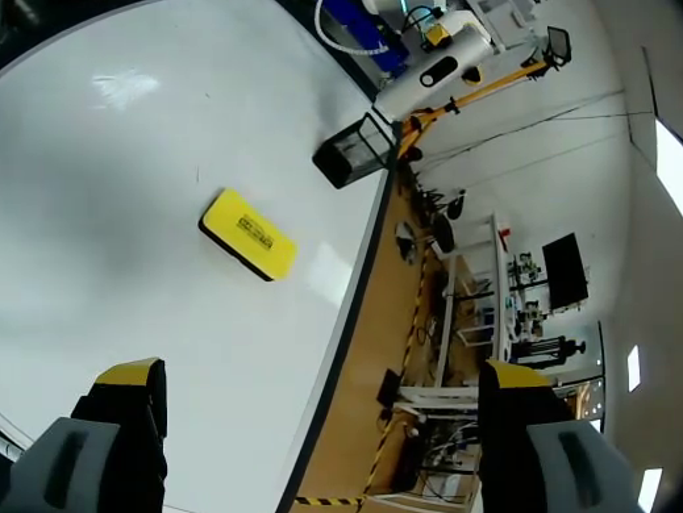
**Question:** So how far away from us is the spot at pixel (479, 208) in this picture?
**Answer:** 2.81 m

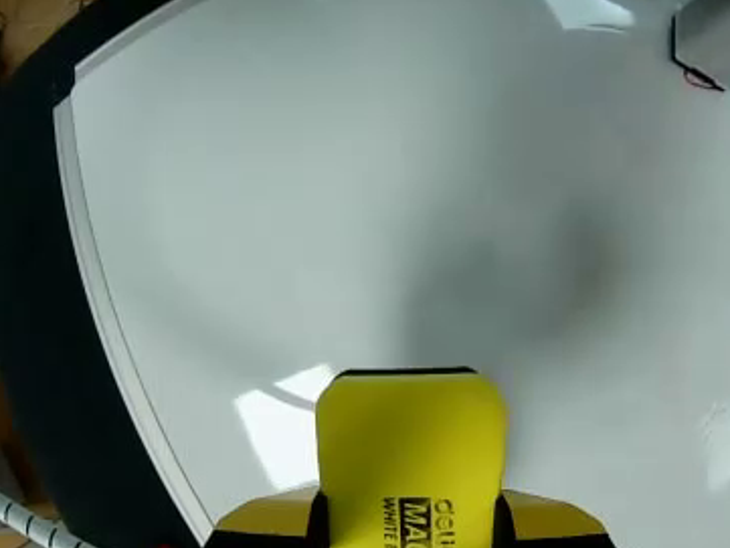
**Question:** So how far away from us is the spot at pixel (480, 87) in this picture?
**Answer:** 0.19 m

